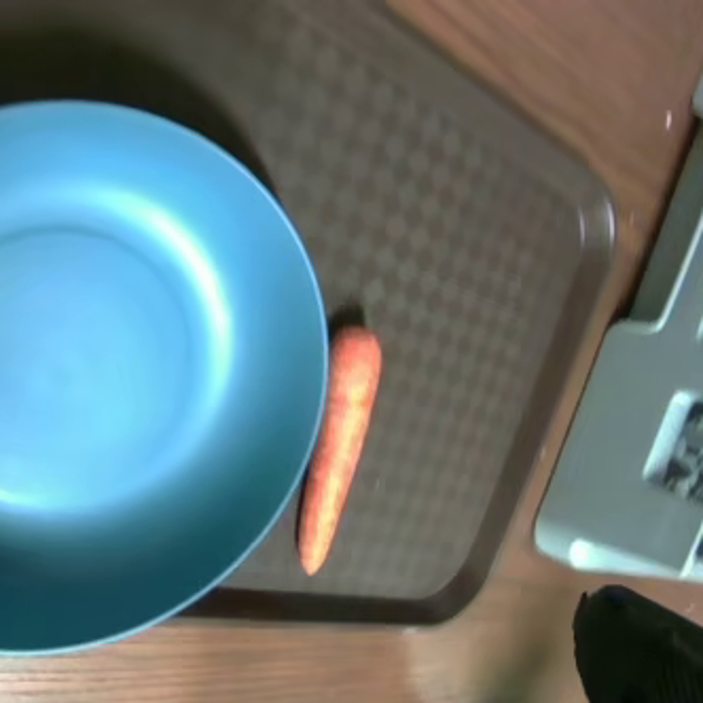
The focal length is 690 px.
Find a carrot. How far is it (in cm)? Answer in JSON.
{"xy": [356, 350], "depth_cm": 33.4}
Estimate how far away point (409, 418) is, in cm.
39.9
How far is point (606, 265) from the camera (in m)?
0.460
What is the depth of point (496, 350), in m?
0.422
